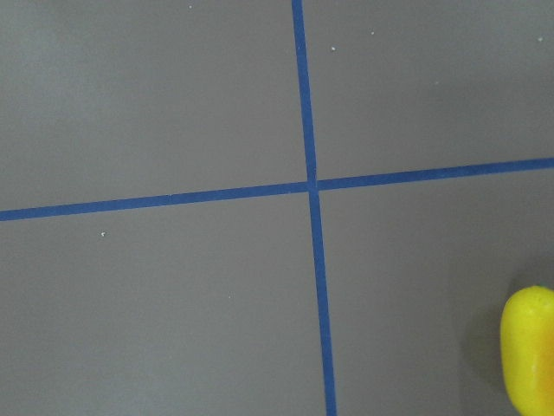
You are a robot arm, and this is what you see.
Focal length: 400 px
The distance from the camera to the spot at pixel (177, 22) comes out to 15.5 in.
The spot at pixel (231, 80) lies at a distance from the spot at pixel (367, 126) of about 5.4 in.
The distance between the lens and the spot at pixel (290, 309) is 15.1 in.
